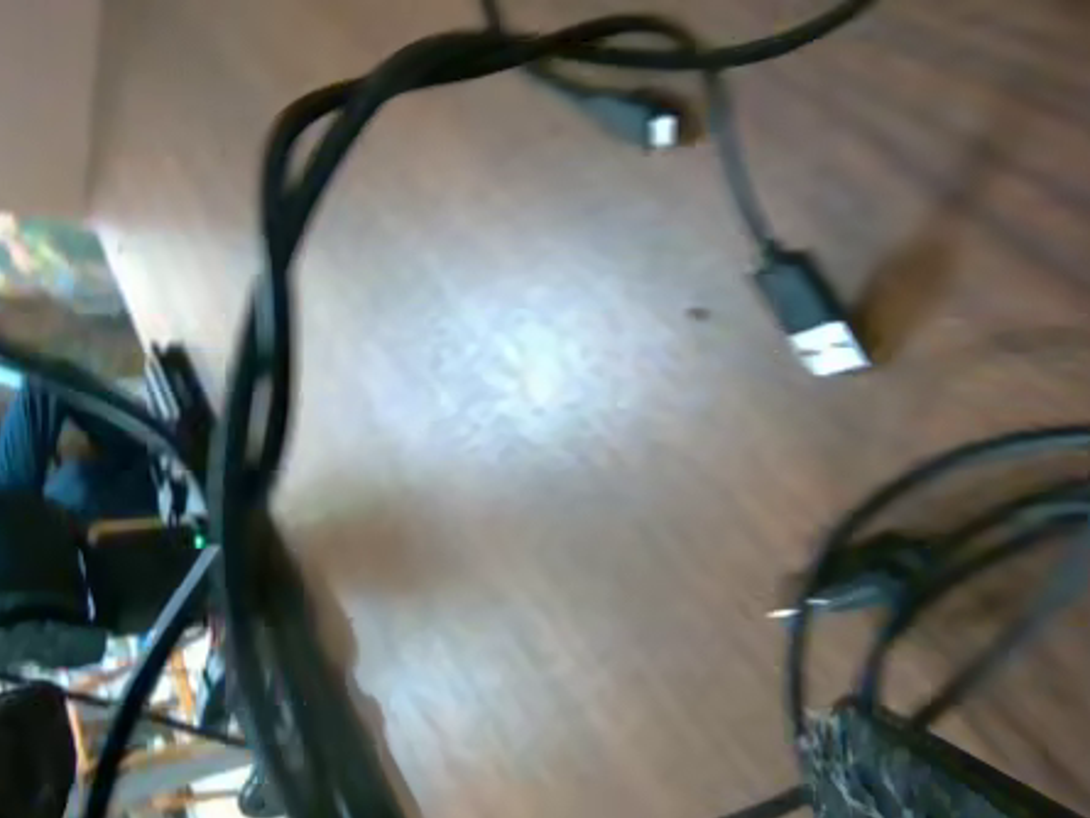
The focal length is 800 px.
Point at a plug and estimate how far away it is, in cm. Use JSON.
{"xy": [794, 285], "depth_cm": 18.3}
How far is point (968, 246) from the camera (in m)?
0.158
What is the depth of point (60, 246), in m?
2.420
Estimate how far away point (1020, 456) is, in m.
0.153
